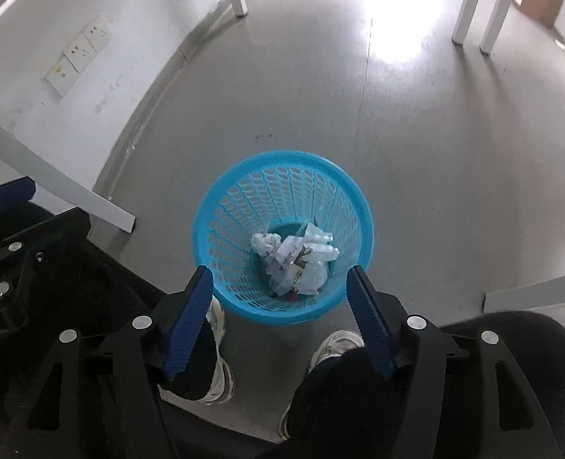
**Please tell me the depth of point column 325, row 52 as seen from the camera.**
79.5 cm.

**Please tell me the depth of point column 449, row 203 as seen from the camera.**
59.1 cm.

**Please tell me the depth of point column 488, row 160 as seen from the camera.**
60.6 cm.

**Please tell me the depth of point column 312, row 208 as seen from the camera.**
54.0 cm.

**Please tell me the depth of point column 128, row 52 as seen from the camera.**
59.9 cm.

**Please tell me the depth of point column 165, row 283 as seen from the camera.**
62.1 cm.

